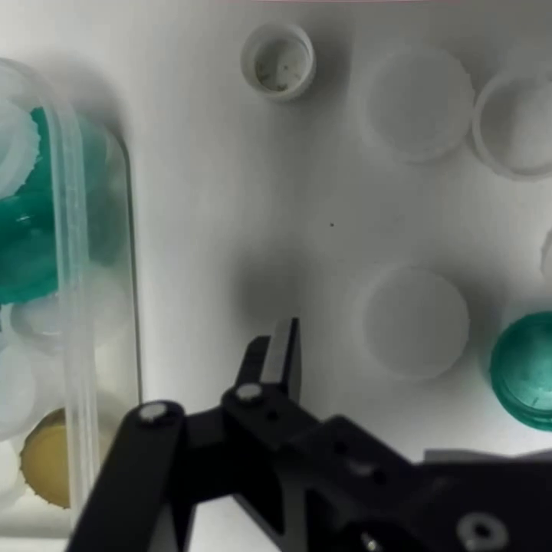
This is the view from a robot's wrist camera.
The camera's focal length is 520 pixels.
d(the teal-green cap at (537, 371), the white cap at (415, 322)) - 0.044 metres.
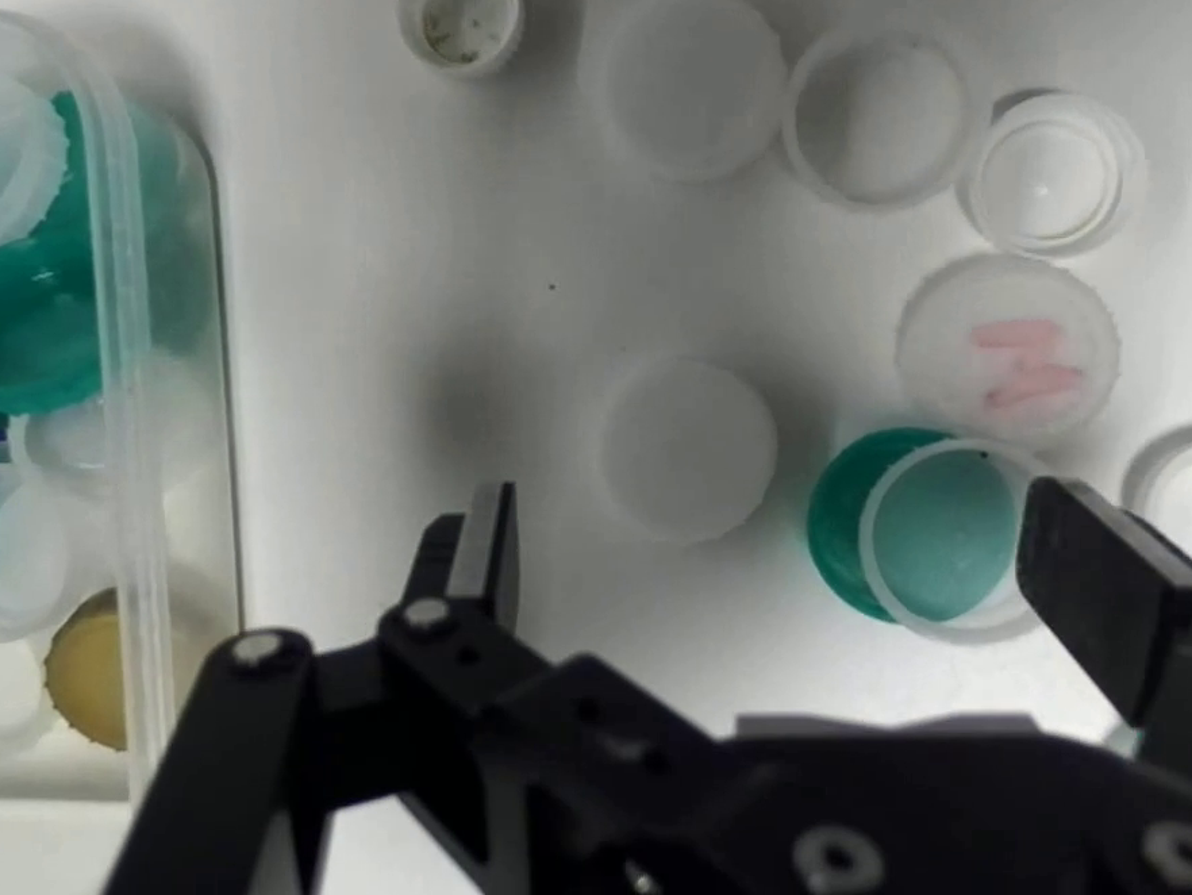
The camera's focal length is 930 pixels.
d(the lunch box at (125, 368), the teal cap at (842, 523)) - 0.145 metres.
